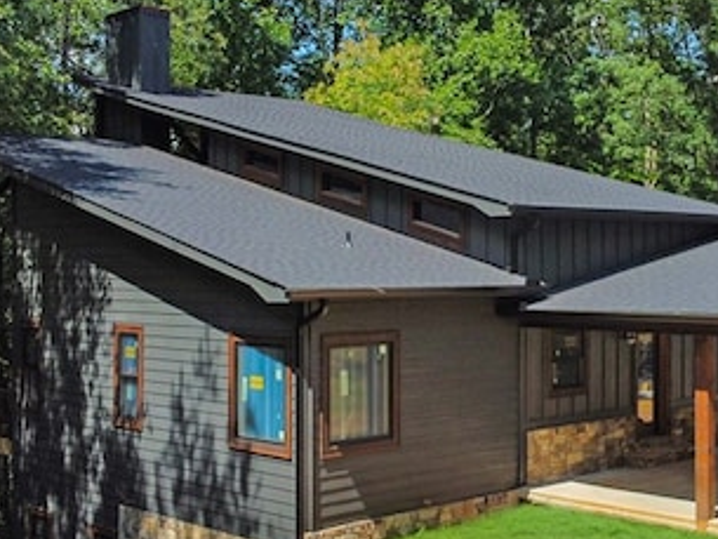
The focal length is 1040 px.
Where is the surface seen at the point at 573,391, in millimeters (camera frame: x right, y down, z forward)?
(2625, 1499, 12623)

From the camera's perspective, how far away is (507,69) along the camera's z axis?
85.2ft

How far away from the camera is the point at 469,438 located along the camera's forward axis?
446 inches

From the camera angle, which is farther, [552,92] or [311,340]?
[552,92]

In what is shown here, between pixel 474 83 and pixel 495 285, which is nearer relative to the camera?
pixel 495 285

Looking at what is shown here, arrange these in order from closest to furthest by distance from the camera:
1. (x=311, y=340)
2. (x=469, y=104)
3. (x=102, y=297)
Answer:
(x=311, y=340) → (x=102, y=297) → (x=469, y=104)

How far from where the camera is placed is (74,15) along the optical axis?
78.3 feet

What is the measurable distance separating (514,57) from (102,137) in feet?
41.4

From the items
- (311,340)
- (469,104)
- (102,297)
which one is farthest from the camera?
(469,104)

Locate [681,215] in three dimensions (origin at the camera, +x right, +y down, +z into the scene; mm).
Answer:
(4292, -718, 13549)

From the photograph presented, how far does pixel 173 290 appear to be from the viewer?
11.5 metres

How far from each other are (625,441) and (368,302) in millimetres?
4796

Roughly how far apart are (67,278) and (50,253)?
23.2 inches

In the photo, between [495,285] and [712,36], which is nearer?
[495,285]

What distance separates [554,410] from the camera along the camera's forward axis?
12.4 m

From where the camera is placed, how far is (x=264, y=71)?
88.7 feet

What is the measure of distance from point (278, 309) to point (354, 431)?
4.65 ft

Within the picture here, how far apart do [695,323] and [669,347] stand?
13.3 ft

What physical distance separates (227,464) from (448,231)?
3656 millimetres

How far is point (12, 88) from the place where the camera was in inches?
721

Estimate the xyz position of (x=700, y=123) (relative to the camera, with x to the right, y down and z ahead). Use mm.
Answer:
(8922, -3812, 26512)

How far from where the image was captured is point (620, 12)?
89.6 feet

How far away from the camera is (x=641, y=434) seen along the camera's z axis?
1382cm
